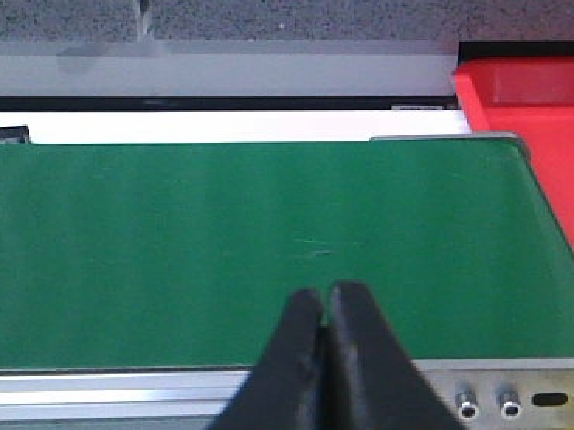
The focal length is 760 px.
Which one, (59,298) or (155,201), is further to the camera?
(155,201)

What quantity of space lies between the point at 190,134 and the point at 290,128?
7.1cm

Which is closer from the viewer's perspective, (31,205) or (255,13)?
(31,205)

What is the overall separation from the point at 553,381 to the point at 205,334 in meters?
0.12

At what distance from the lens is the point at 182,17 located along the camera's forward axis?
1.693 ft

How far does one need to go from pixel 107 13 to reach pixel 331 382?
1.526 feet

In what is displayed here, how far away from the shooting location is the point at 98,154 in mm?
372

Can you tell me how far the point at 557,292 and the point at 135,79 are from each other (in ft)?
1.23

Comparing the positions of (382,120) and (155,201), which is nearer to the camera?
(155,201)

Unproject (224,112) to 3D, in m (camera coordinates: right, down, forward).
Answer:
(-0.047, -0.076, 0.564)

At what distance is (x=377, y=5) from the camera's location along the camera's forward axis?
50.4 cm

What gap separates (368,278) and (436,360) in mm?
48

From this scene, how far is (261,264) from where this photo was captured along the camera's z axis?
0.987ft

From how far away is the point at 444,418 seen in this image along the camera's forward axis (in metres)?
0.08

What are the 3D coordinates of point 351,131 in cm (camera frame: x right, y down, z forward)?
(4.5, -5.9, 53.2)

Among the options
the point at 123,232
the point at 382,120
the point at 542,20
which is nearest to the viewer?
the point at 123,232

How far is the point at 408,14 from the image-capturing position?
0.51 metres

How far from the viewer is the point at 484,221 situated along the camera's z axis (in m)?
0.32

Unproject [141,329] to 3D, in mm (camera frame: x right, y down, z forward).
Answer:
(-50, 39, 273)

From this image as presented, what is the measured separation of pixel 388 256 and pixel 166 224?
0.308 ft

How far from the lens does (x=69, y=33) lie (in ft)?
1.72

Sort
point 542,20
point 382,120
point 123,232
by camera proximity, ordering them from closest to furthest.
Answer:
point 123,232, point 542,20, point 382,120

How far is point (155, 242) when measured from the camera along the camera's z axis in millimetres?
314
